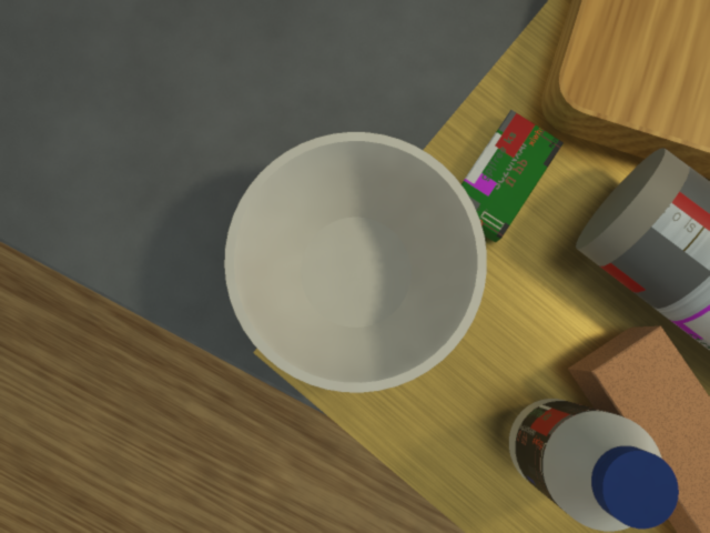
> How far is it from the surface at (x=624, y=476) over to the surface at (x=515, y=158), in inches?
about 7.3 in
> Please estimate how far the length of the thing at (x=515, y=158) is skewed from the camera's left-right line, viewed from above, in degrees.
about 56 degrees
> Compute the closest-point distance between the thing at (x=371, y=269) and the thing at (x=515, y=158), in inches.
about 0.6 in
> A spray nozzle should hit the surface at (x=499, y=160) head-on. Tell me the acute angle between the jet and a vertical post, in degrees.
about 0 degrees
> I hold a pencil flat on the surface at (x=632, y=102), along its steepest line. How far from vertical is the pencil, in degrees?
about 90 degrees
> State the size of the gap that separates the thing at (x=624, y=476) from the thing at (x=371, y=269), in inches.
about 2.3 in
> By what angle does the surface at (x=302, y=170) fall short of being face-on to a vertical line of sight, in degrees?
about 76 degrees
